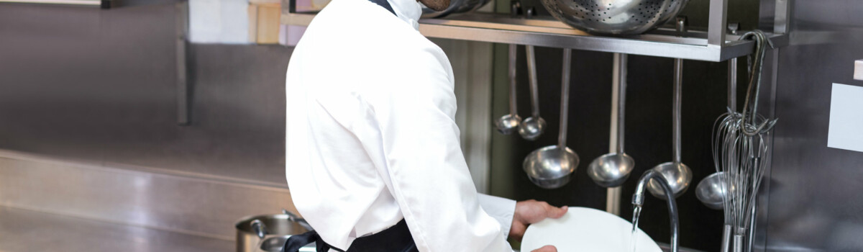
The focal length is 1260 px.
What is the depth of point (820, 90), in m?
2.06
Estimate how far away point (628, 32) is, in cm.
196.0
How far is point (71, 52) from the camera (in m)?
2.94
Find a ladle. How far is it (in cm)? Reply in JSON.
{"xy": [674, 168], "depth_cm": 219.0}
